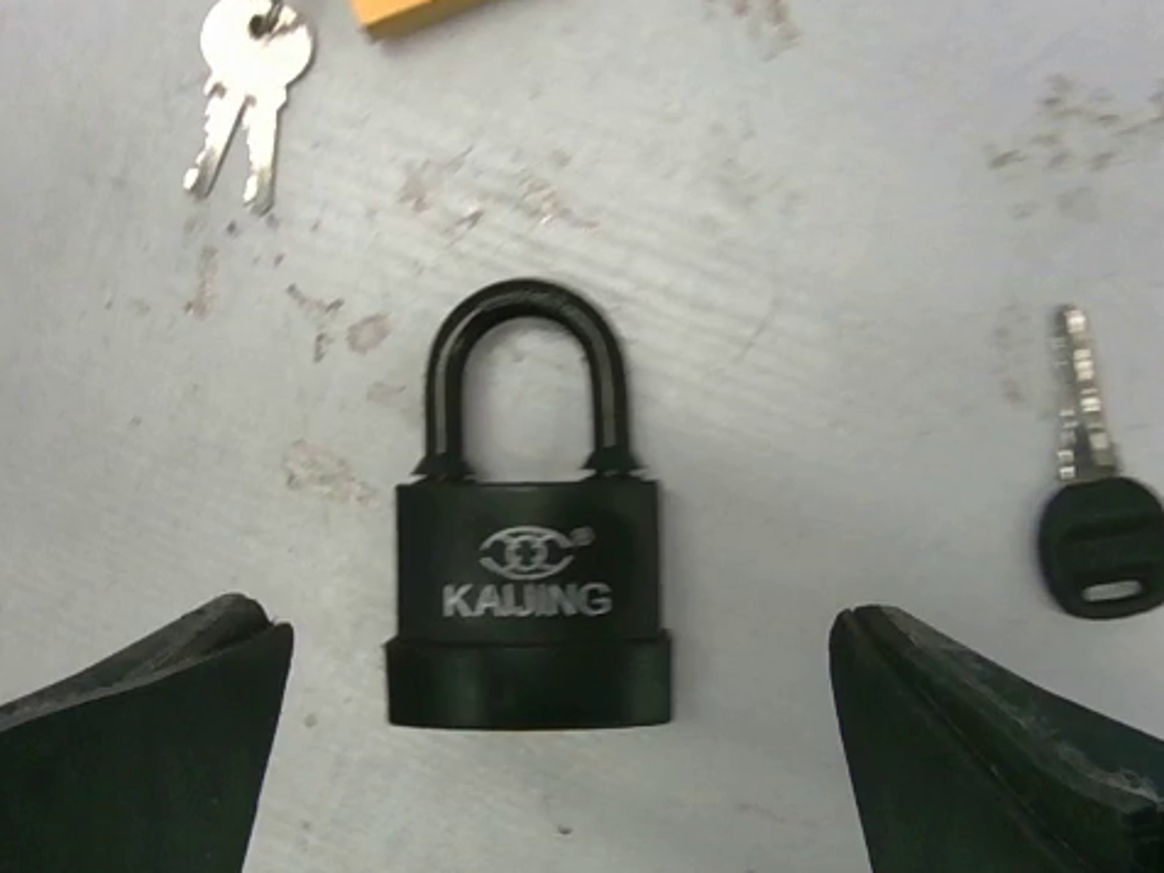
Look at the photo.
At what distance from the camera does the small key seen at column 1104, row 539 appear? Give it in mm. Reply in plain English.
Somewhere near 212 mm.

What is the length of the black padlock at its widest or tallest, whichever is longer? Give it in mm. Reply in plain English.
around 88 mm

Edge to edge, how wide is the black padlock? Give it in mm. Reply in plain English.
My estimate is 51 mm.

